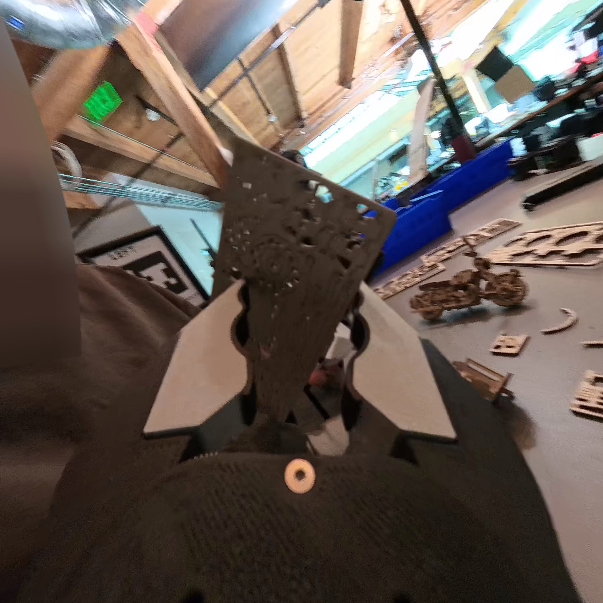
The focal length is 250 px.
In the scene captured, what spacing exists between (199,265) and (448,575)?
502.3 cm

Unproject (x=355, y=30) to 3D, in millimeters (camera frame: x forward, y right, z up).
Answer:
(4062, 870, 4344)

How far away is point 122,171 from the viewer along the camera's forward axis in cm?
391.1

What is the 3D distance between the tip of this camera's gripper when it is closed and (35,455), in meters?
0.23

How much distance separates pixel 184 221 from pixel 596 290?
5541mm

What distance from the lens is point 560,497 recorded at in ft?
0.43

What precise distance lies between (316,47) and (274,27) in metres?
1.16

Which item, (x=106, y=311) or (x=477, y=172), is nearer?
(x=106, y=311)

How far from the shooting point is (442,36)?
4.74 meters

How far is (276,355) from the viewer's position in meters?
0.15

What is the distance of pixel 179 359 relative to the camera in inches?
3.19

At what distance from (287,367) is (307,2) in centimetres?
476.7

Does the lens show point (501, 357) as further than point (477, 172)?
No

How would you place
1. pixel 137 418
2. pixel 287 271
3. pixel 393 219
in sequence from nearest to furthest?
1. pixel 137 418
2. pixel 393 219
3. pixel 287 271

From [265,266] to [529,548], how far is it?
0.12m

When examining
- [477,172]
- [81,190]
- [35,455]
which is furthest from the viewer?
[81,190]

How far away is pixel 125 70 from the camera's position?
2639mm

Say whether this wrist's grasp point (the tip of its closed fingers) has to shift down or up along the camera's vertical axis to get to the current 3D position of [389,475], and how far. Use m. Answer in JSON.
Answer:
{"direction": "down", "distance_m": 0.049}

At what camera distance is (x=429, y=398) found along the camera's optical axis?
0.228ft

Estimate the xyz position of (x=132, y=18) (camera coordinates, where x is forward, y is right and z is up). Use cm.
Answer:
(158.0, -105.4, 177.0)

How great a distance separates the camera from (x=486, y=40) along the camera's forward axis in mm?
4616

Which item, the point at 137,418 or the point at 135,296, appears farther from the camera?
the point at 135,296

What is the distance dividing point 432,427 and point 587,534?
0.444 ft

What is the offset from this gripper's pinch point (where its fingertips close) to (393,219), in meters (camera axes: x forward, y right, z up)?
(-0.051, 0.037, 0.019)

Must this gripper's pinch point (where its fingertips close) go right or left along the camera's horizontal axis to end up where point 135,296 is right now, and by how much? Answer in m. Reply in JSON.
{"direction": "left", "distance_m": 0.235}

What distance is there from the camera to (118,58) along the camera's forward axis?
8.116 feet

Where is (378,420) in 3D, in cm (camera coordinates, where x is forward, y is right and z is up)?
(6.7, 2.0, -3.1)
